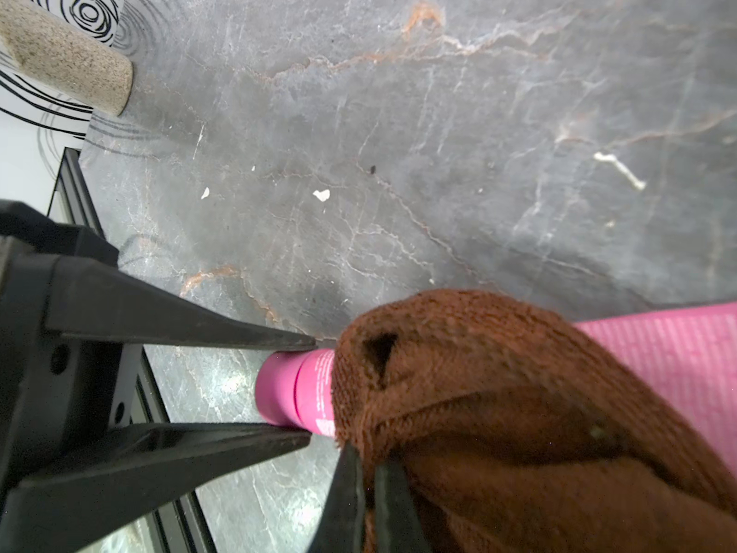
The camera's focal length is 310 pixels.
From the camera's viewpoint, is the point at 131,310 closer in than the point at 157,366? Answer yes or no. Yes
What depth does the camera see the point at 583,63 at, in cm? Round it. 10
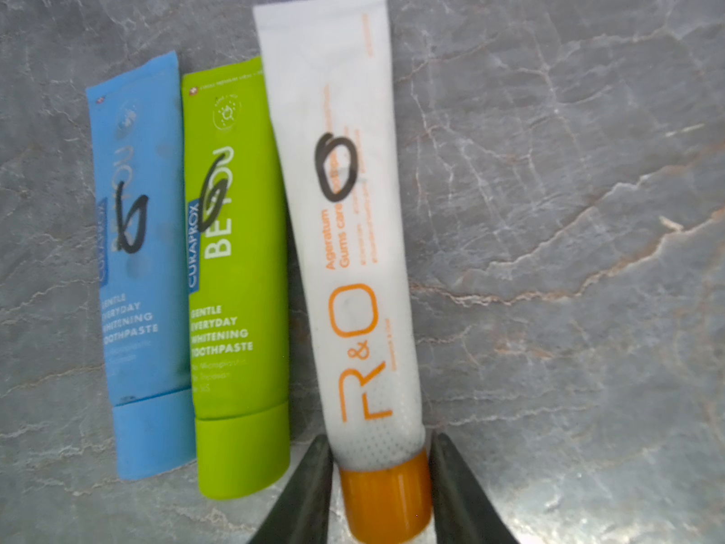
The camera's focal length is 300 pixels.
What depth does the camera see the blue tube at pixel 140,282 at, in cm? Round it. 11
